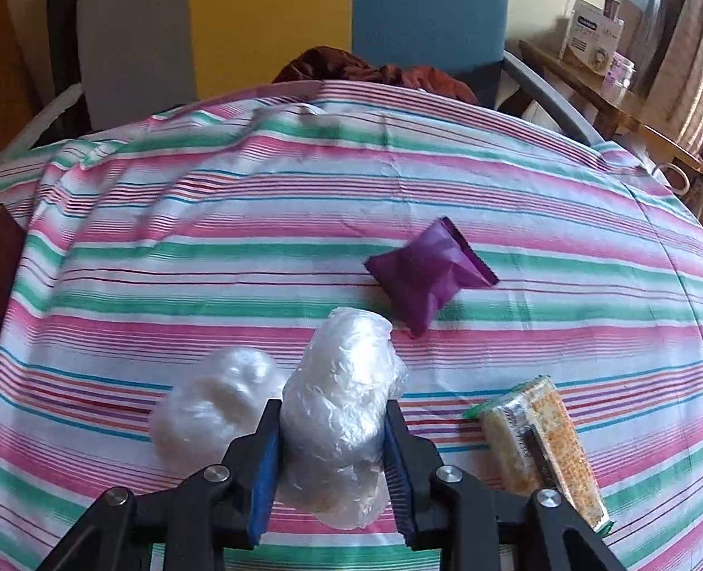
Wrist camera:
the surface at x=457, y=50 camera range: 64.6 cm
the surface at x=282, y=405 depth from viewpoint: 10.2 cm
the surface at x=184, y=333 vs the surface at x=120, y=117 farther: the surface at x=120, y=117
the surface at x=352, y=182 distance from lens: 26.7 cm
depth at the surface at x=471, y=74: 68.7 cm
est. distance the surface at x=120, y=117 to the surface at x=352, y=182: 87.9 cm
depth to the surface at x=141, y=251: 21.1 cm
